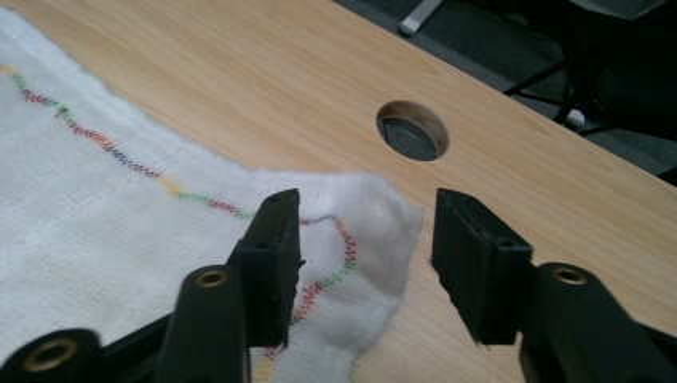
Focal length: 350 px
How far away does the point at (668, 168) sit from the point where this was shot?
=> It's about 1371 millimetres away.
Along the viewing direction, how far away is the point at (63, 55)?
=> I'd estimate 182 millimetres.
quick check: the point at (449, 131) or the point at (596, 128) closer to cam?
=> The point at (449, 131) is closer to the camera.
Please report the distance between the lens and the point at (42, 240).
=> It's roughly 135 millimetres from the lens.
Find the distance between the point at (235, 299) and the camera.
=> The depth is 61 millimetres.
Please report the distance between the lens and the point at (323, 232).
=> About 166 millimetres from the camera.
